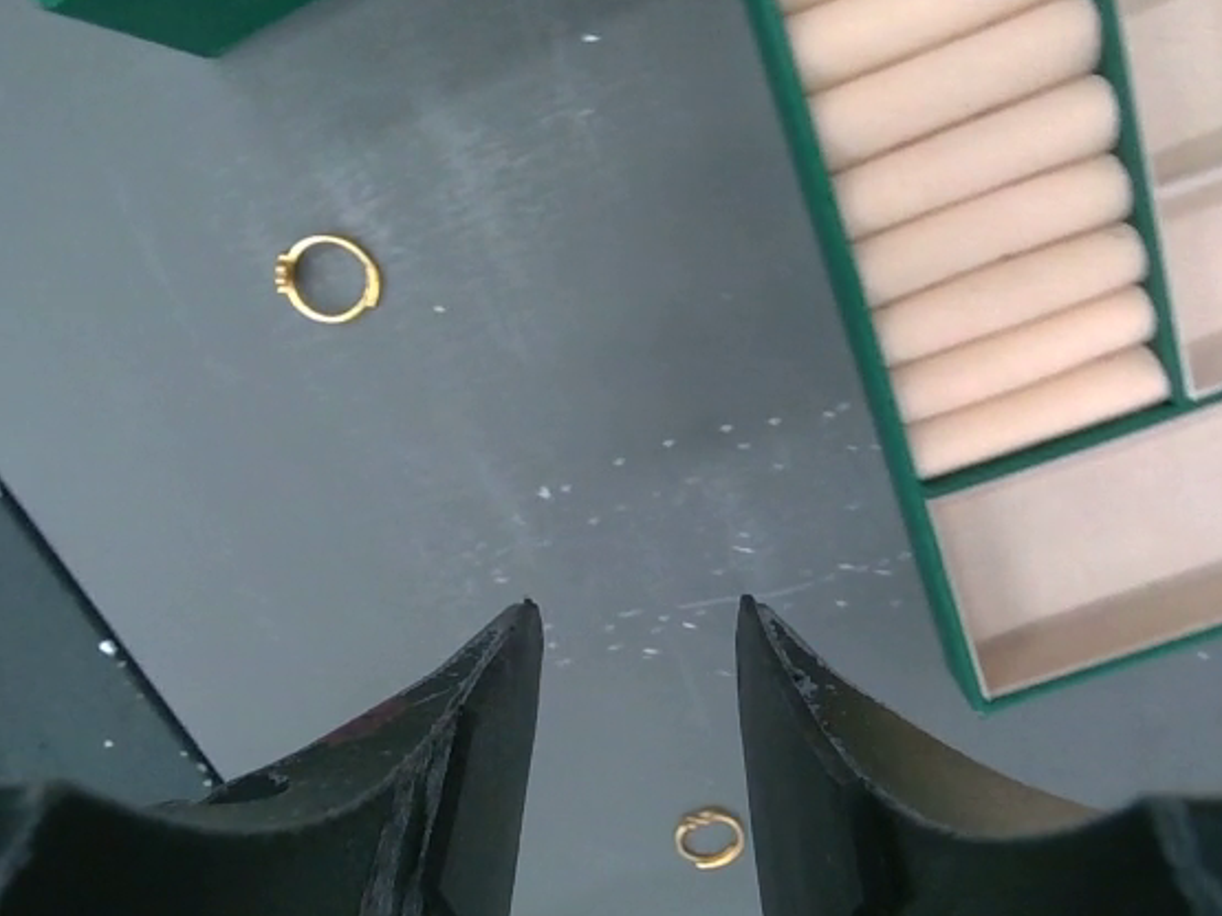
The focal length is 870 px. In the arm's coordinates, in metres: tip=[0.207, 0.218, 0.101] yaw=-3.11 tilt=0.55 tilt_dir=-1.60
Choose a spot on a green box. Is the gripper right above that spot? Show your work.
Green box: pixel (199, 14)
Going straight down, the gripper lands at: (630, 476)
Error right in the image ≈ -0.089 m
Error up in the image ≈ 0.106 m
Image right, in the arm's axes = (cos(yaw), sin(yaw)) = (cos(-3.11), sin(-3.11)) = (-1.000, -0.032)
Image up, in the arm's axes = (-sin(yaw), cos(yaw)) = (0.032, -1.000)
Move = error right * image right + error up * image up = -0.089 * (-1.000, -0.032) + 0.106 * (0.032, -1.000) = (0.092, -0.103) m
Goal = tip + move = (0.207, 0.218) + (0.092, -0.103) = (0.299, 0.115) m
Length of the move = sqrt(0.092^2 + (-0.103)^2) = 0.138 m
Lined up (within 0.02 m)? 0.138 >= 0.02, so no
